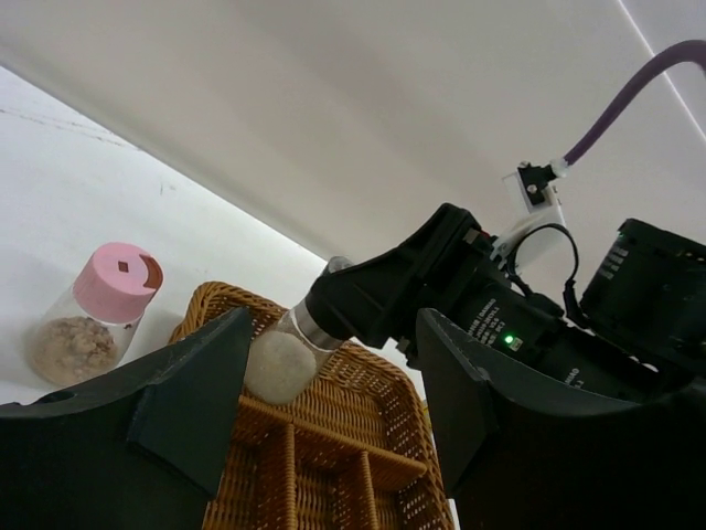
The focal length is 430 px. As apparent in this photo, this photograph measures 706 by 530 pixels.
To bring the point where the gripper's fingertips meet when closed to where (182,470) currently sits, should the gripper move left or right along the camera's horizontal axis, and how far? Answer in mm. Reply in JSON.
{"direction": "left", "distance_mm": 31}

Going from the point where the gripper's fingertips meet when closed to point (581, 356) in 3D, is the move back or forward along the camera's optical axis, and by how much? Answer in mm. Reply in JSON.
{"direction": "forward", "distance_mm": 66}

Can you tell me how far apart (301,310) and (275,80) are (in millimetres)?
378

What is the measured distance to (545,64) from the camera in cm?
58.3

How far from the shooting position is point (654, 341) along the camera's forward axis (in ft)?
0.627

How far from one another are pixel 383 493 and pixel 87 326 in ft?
1.077

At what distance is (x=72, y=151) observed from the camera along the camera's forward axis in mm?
483

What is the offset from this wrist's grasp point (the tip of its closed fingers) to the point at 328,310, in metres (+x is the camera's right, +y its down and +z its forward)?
(-0.007, 0.012, 0.157)

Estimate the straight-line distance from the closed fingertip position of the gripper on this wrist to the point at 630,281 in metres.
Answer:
0.149

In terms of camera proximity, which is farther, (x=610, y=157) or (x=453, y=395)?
(x=610, y=157)

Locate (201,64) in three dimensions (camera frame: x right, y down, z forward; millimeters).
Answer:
(-185, -265, 548)

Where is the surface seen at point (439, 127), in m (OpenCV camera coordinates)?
(0.138, -0.210, 0.628)

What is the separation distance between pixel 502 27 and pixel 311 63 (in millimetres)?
251

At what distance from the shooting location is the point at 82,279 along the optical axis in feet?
0.910

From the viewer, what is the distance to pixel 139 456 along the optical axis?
0.074 m

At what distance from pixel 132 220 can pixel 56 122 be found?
155mm

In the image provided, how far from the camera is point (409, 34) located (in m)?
0.547

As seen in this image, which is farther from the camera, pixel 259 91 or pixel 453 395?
pixel 259 91

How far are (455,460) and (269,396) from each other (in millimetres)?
290

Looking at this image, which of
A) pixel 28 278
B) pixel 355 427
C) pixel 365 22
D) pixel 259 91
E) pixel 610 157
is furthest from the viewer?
pixel 610 157

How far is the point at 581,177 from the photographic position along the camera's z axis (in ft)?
2.303

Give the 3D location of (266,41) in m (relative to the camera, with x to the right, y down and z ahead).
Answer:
(-0.099, -0.289, 0.538)

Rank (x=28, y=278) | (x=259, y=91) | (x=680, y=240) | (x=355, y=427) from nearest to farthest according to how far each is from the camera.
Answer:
1. (x=680, y=240)
2. (x=28, y=278)
3. (x=355, y=427)
4. (x=259, y=91)

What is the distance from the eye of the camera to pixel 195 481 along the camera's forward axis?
0.328 feet

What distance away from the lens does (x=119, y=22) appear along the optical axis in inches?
20.16

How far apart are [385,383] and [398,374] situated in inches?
0.78
